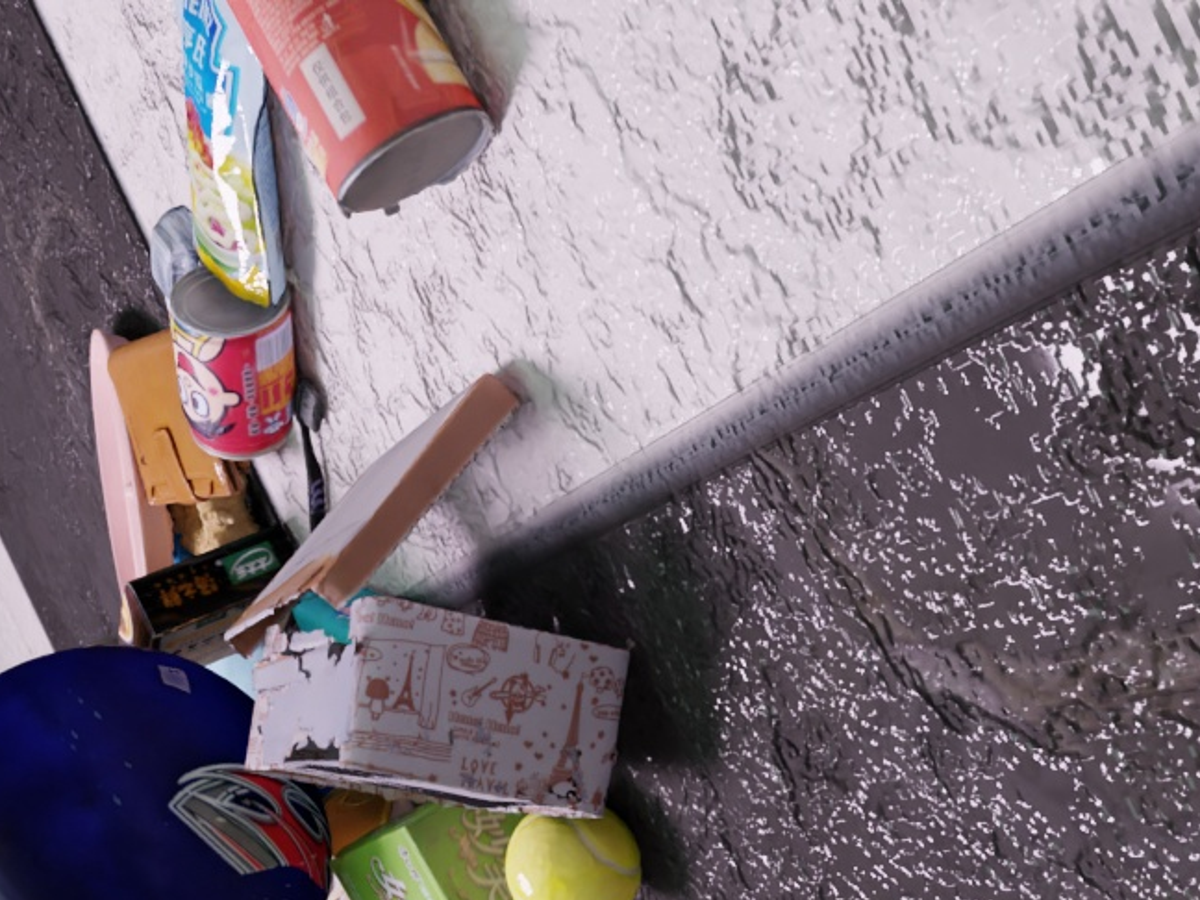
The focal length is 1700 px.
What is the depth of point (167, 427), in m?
1.04
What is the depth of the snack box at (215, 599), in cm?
110.4
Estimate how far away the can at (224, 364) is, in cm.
94.5
